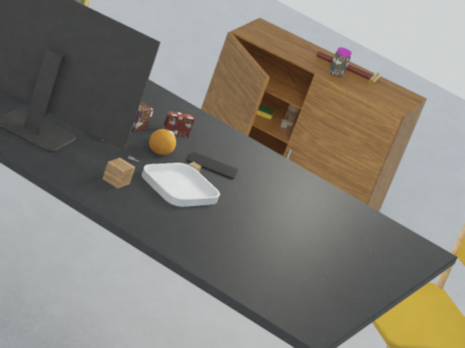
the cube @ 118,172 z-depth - 448 cm
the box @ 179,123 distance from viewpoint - 494 cm
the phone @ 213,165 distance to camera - 483 cm
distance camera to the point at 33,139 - 458 cm
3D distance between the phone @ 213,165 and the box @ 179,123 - 21 cm
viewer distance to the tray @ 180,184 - 465 cm
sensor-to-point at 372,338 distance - 616 cm
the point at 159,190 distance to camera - 455 cm
